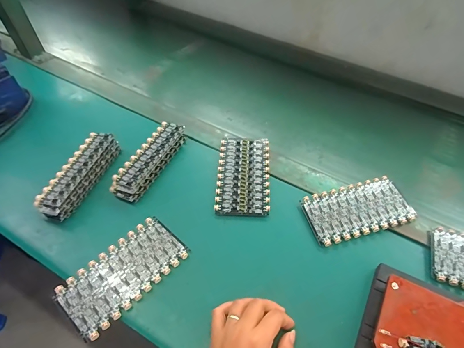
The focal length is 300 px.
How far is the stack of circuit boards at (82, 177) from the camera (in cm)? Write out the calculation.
Edges: (113, 135), (44, 216)
Physical span ~ 17.3 cm
Span in pixels = sqrt((113 - 44)**2 + (216 - 135)**2) = 106 px
Depth = focal length * physical span / span in pixels = 300 * 17.3 / 106 = 49.0 cm
